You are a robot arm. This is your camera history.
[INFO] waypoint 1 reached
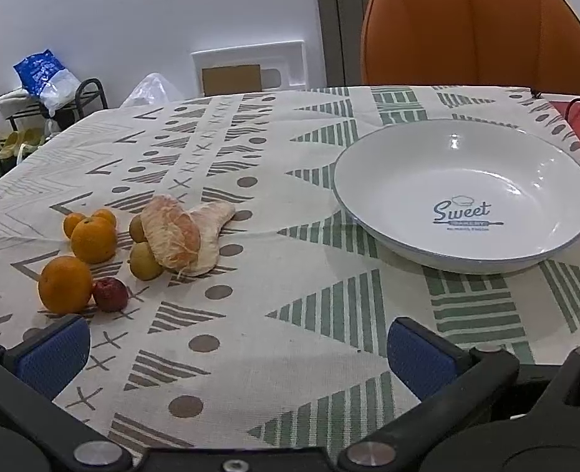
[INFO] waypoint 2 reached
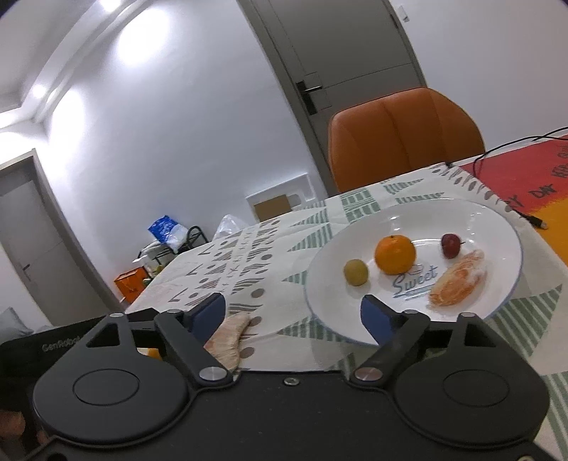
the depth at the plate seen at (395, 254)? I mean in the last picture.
about 24.2 cm
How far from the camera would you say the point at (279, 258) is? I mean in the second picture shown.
about 39.4 cm
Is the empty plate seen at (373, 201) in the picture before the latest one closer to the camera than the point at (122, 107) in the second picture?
yes
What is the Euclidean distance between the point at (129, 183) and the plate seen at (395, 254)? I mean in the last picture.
about 224.5 cm
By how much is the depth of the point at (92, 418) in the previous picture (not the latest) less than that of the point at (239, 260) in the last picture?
22.0 cm
